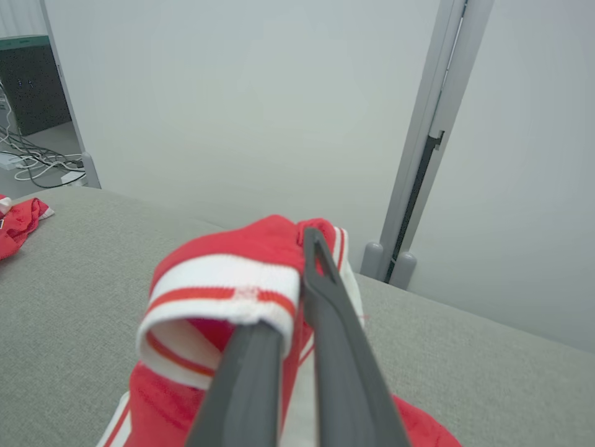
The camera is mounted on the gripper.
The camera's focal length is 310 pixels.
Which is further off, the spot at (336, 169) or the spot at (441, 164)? spot at (336, 169)
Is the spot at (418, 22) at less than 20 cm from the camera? nope
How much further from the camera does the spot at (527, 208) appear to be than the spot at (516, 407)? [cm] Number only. 24.2
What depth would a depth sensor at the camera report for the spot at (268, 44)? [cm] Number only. 57.9
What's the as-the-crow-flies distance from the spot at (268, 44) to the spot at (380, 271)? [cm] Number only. 53.4
